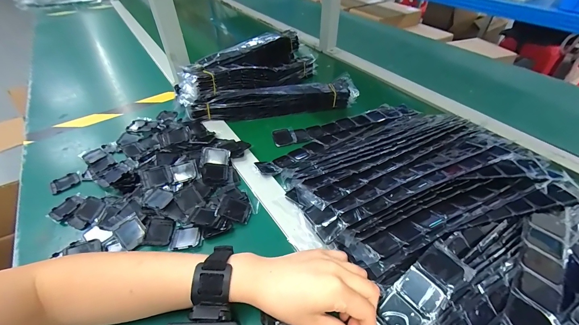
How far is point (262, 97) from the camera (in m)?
0.530
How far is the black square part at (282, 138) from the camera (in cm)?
50.3
